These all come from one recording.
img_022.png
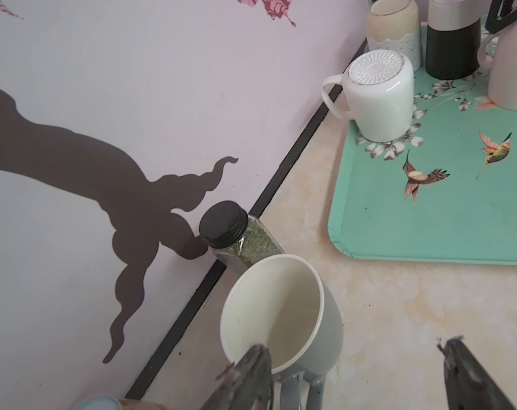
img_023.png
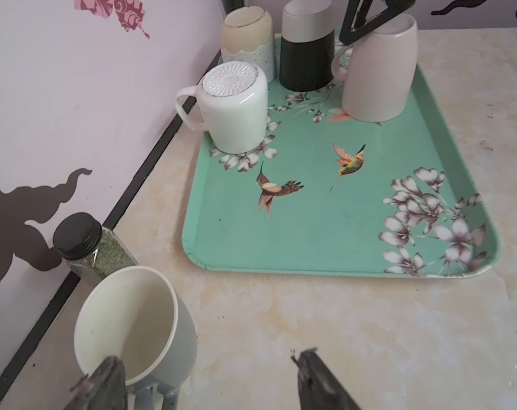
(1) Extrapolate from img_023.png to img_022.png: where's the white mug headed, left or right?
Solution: right
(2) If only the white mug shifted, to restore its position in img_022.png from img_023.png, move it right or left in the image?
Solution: right
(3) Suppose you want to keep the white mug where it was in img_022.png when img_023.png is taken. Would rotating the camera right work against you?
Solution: yes
